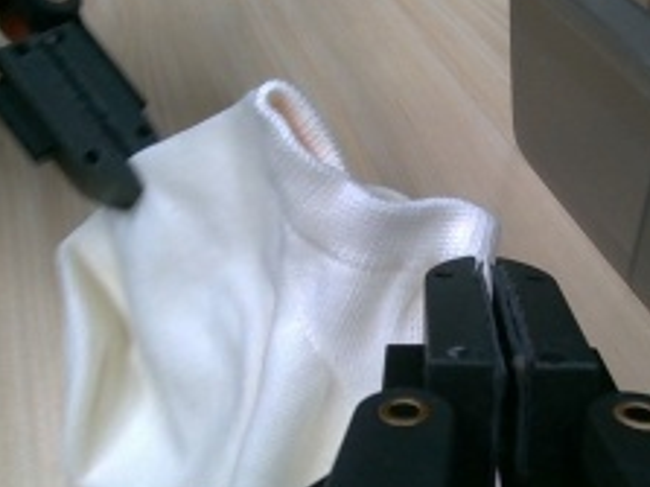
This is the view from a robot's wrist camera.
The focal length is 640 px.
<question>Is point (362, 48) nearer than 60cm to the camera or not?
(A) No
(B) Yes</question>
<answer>B</answer>
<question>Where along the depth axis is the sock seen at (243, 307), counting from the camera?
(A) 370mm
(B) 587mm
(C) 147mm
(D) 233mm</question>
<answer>C</answer>
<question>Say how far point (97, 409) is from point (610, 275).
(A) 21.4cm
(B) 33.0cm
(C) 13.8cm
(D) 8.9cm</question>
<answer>C</answer>
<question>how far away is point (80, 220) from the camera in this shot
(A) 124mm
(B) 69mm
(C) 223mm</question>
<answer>C</answer>
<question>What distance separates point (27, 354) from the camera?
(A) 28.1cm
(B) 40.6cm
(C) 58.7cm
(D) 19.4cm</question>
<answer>D</answer>
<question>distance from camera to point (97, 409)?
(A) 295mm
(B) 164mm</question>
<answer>B</answer>
